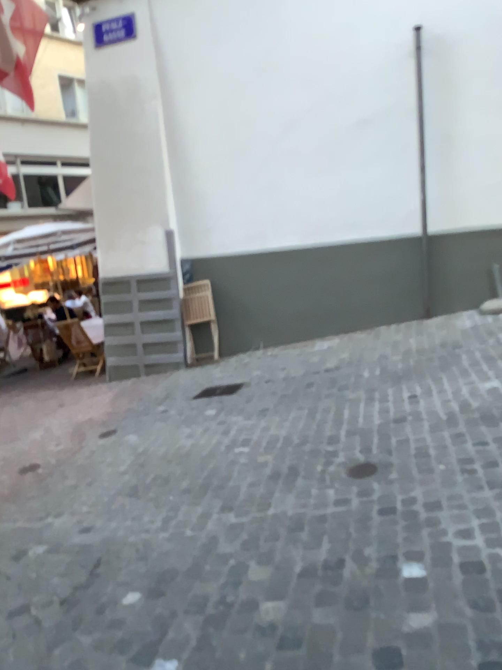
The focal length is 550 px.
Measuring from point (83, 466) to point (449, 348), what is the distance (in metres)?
3.20

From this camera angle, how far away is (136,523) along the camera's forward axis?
10.2 ft

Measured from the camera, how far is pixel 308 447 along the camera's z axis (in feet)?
11.7

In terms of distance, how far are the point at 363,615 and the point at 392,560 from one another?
326 mm

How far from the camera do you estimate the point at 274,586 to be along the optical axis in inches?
88.8

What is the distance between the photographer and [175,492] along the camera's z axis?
134 inches

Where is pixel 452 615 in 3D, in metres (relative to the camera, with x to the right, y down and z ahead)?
(0.68, 0.97, 1.87)

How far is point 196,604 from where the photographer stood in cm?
225

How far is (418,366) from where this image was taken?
4.59 m

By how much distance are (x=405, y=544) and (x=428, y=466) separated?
0.68 meters

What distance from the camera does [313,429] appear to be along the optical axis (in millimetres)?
3895

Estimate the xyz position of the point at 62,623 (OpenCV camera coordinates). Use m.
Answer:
(-0.78, 1.24, 2.32)

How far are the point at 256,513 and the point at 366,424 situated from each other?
1163 millimetres

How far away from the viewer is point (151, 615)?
2.24 meters

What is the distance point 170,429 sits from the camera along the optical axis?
4.70m

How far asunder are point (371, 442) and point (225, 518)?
3.45 feet

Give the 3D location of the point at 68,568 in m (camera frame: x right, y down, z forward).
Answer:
(-0.92, 1.22, 2.81)
